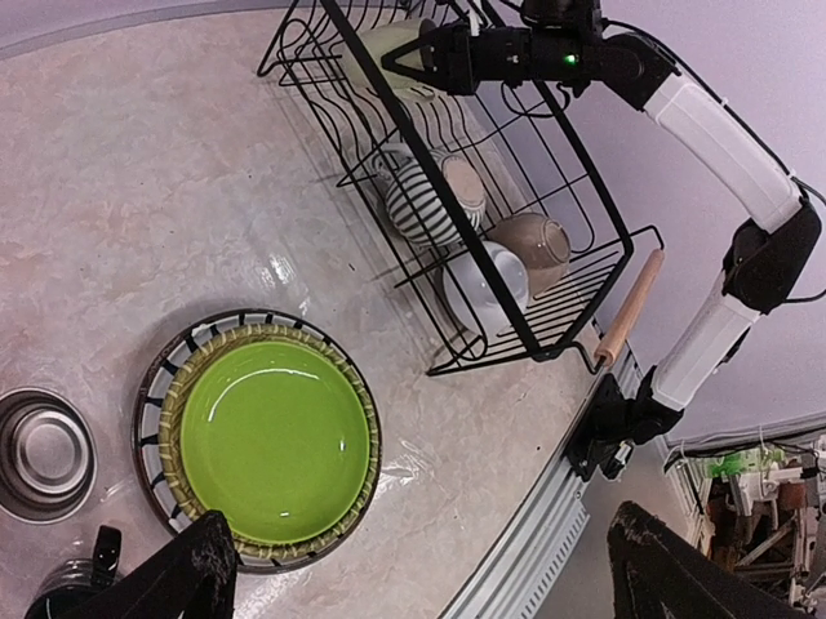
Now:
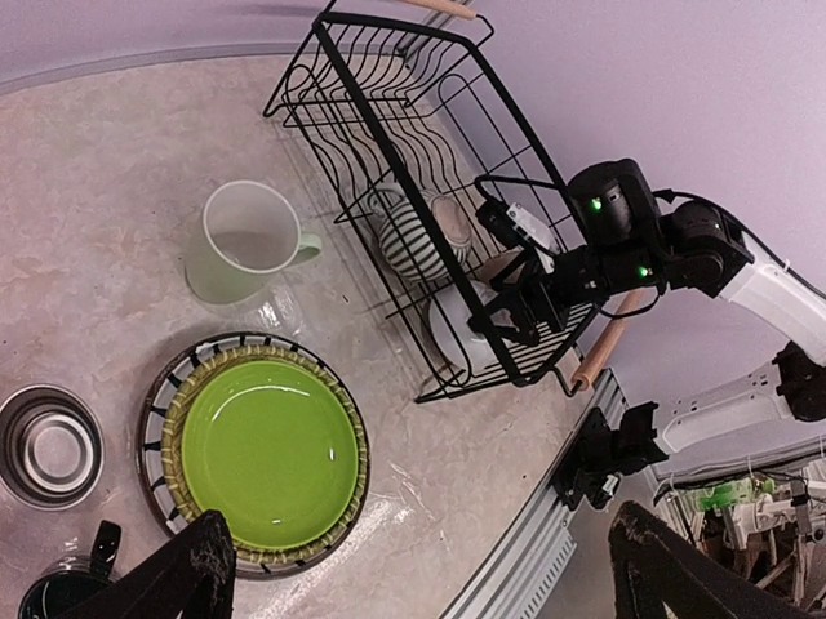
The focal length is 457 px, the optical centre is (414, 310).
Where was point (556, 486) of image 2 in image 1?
[570, 457]
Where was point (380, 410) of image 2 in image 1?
[390, 385]
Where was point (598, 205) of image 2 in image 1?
moved
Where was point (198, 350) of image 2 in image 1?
[194, 332]
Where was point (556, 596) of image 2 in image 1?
[568, 572]
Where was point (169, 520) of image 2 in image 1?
[172, 518]
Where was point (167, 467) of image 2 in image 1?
[166, 463]
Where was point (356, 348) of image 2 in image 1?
[364, 320]
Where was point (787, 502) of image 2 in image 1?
[794, 471]
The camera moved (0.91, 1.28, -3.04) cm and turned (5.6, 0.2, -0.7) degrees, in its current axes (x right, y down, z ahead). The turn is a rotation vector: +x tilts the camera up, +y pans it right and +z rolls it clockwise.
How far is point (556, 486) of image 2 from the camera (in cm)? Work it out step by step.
Match in image 1: (570, 457)
Lens distortion: too large to triangulate
Depth by eye: about 60.6 cm
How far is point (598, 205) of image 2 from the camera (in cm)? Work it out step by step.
Match in image 1: it moved, so can't triangulate
Depth by eye: about 37.3 cm
